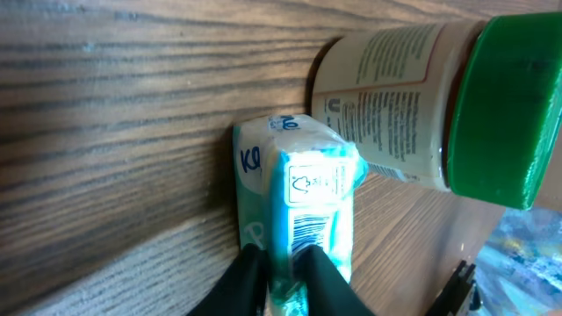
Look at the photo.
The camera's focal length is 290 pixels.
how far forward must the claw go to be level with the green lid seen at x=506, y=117 About 0.6 cm.
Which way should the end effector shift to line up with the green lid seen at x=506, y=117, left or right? Right.
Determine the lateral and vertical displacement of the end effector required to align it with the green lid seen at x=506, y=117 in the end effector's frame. 6.4 cm to the right and 4.8 cm up.
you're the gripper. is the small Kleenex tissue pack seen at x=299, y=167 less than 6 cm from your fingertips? Yes.
